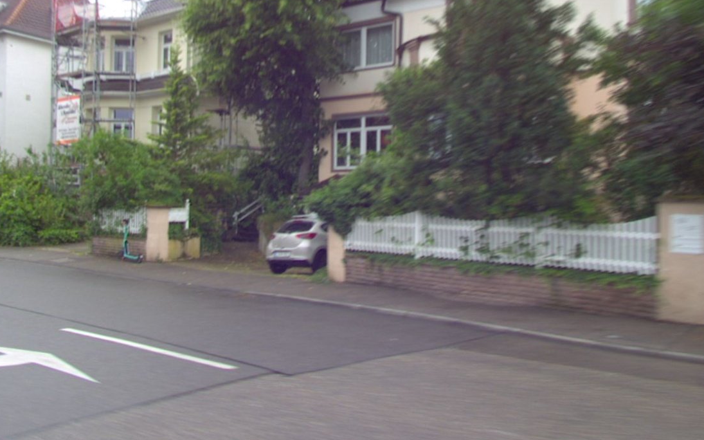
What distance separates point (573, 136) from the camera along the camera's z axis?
10.6 meters

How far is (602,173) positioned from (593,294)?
3.28 meters

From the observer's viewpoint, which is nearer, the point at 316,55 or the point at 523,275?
the point at 523,275

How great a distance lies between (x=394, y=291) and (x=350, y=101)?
1106 centimetres

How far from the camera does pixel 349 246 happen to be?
14.2m

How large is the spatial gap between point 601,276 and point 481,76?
3643 millimetres

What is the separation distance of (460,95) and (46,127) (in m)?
30.0

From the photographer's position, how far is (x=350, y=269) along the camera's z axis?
46.6 feet

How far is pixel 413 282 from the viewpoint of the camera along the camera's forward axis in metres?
12.9

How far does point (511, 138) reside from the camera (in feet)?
37.3

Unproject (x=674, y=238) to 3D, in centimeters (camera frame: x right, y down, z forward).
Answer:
(461, 24, 967)

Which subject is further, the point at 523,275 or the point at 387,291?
the point at 387,291

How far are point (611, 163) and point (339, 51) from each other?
12.5m

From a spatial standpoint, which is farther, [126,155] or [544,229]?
[126,155]

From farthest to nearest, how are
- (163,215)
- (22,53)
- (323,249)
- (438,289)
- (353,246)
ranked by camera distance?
1. (22,53)
2. (163,215)
3. (323,249)
4. (353,246)
5. (438,289)

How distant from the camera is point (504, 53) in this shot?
1111cm

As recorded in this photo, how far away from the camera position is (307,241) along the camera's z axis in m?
16.1

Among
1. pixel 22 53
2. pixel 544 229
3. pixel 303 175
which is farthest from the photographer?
pixel 22 53

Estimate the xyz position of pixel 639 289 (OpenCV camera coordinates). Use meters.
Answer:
(4.24, 0.98, 9.96)

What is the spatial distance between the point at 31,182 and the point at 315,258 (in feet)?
50.2

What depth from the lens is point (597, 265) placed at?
10478 mm

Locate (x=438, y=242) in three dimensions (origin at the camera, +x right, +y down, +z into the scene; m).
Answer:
(1.64, 0.40, 12.54)

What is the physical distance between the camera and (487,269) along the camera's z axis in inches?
461
